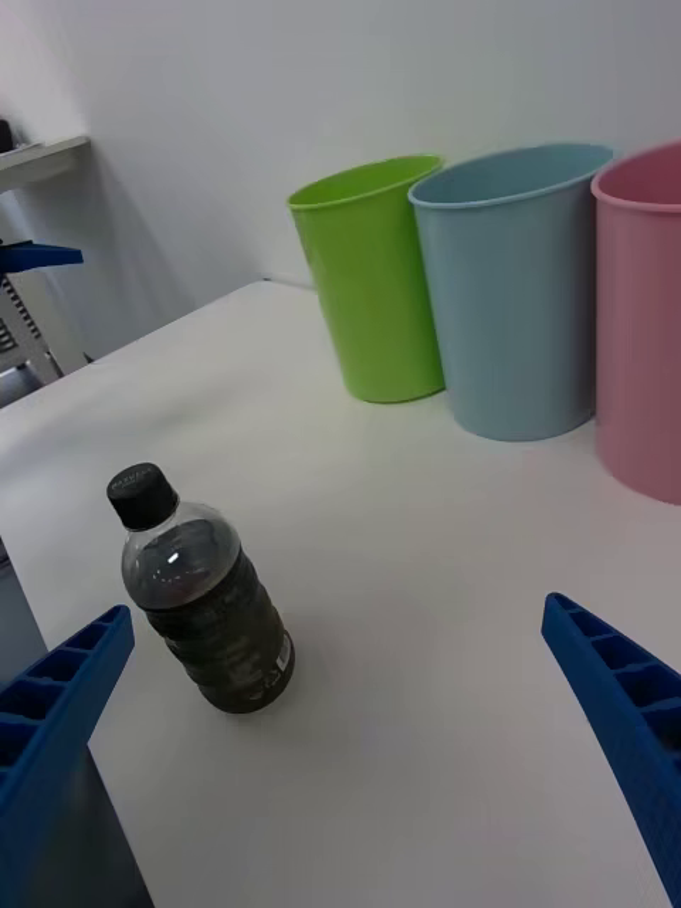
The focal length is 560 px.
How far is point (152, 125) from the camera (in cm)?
110.1
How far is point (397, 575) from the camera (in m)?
0.429
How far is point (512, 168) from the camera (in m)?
0.511
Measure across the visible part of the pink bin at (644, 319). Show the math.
Physical span ≈ 24.8 cm
Edge pixels: (636, 155), (636, 491)
Apparent span = 491 - 155 = 336 px
